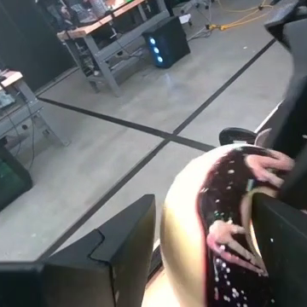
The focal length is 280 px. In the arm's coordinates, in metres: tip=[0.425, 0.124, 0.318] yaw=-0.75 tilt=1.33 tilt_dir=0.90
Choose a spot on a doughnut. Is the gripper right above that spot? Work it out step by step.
Doughnut: pixel (210, 214)
Spot straight below the gripper: (207, 204)
Offset right in the picture: about 0.003 m
Offset up in the picture: about -0.016 m
Picture right, in the arm's axes = (cos(yaw), sin(yaw)) = (cos(-0.75), sin(-0.75)) = (0.732, -0.682)
Picture up, in the arm's axes = (-sin(yaw), cos(yaw)) = (0.682, 0.732)
Move = offset right * picture right + offset up * picture up = 0.003 * (0.732, -0.682) + (-0.016) * (0.682, 0.732) = (-0.009, -0.014) m
Goal = tip + move = (0.425, 0.124) + (-0.009, -0.014) = (0.416, 0.110) m
Distance to move = sqrt((-0.009)^2 + (-0.014)^2) = 0.017 m
Lined up (within 0.02 m)? 0.017 < 0.02, so yes
